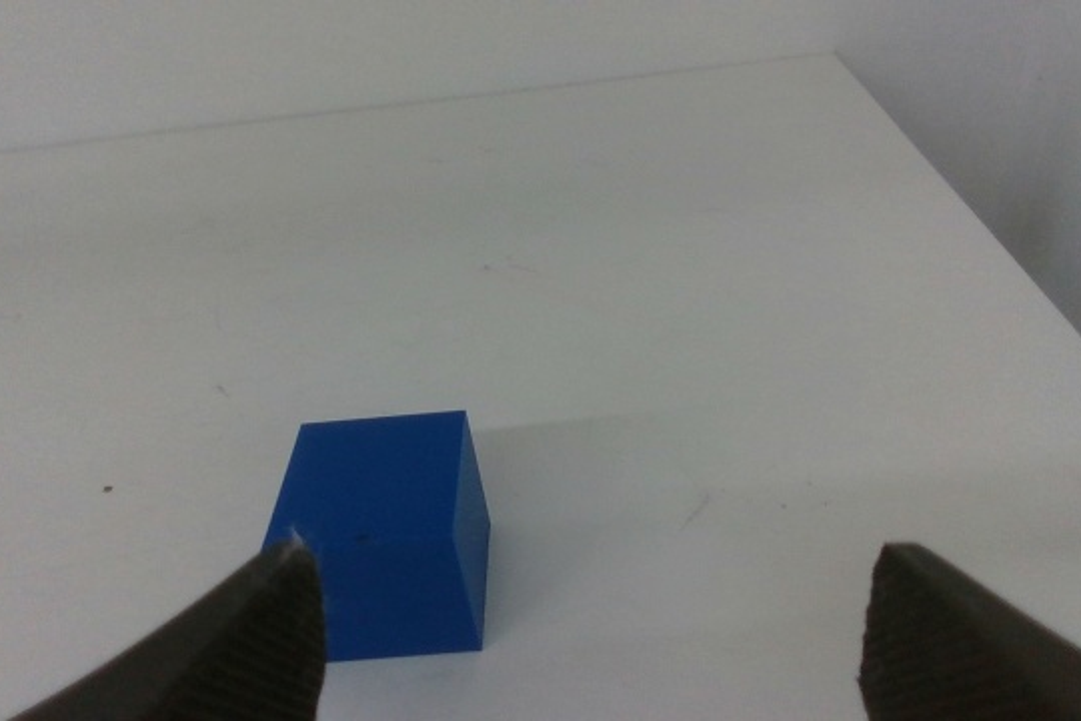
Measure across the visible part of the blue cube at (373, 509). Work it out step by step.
Actual size: about 7.1 cm
Opposite edges: (367, 420), (385, 657)
Size in pixels = sqrt((385 - 367)^2 + (657 - 420)^2) = 238 px
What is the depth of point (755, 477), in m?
0.31
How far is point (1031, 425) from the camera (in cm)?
31.8
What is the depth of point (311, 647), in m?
0.11
